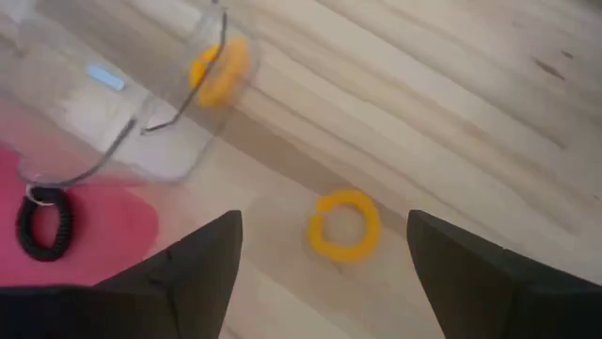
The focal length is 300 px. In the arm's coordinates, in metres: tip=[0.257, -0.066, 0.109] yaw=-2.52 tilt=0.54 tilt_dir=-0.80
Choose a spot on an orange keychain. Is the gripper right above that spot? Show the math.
Orange keychain: pixel (343, 224)
Where the gripper would land: (327, 223)
Error right in the picture ~ 0.012 m
Error up in the picture ~ -0.002 m
Picture right, in the arm's axes = (cos(yaw), sin(yaw)) = (cos(-2.52), sin(-2.52)) = (-0.813, -0.582)
Picture up, in the arm's axes = (-sin(yaw), cos(yaw)) = (0.582, -0.813)
Move = error right * picture right + error up * picture up = 0.012 * (-0.813, -0.582) + (-0.002) * (0.582, -0.813) = (-0.011, -0.005) m
Goal = tip + move = (0.257, -0.066) + (-0.011, -0.005) = (0.246, -0.071) m
Length of the move = sqrt((-0.011)**2 + (-0.005)**2) = 0.012 m
Lined up (within 0.02 m)? 0.012 < 0.02, so yes
